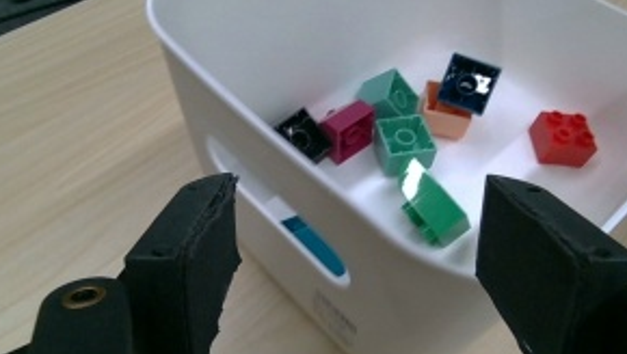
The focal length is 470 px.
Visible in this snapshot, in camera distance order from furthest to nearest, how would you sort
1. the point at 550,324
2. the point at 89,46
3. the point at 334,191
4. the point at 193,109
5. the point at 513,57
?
the point at 89,46, the point at 513,57, the point at 193,109, the point at 334,191, the point at 550,324

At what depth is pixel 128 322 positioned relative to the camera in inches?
2.45

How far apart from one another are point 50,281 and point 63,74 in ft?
0.58

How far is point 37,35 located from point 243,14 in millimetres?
258

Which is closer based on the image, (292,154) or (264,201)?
(292,154)

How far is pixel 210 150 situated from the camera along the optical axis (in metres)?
0.20

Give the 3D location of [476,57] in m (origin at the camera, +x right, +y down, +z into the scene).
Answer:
(0.127, -0.093, 0.365)

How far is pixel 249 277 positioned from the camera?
27.0cm

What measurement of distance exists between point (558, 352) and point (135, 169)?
0.29 meters

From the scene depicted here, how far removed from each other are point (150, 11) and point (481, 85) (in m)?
0.21

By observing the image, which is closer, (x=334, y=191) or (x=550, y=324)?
(x=550, y=324)

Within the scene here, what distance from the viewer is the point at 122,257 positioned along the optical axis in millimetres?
276

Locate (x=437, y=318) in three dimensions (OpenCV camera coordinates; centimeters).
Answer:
(3.9, 4.4, 14.5)

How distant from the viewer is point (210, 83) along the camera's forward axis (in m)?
0.15

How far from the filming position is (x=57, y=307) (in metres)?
0.07

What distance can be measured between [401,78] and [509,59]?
0.314 feet

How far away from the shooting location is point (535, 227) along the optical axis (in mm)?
80

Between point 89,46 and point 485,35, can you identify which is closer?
point 485,35

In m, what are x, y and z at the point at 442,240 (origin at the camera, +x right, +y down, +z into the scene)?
(0.071, 0.035, 0.255)

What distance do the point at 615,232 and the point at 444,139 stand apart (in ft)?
0.40

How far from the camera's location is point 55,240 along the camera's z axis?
0.926 ft

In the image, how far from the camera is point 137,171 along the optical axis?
31.3 cm

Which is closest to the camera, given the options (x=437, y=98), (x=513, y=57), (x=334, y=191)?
(x=334, y=191)
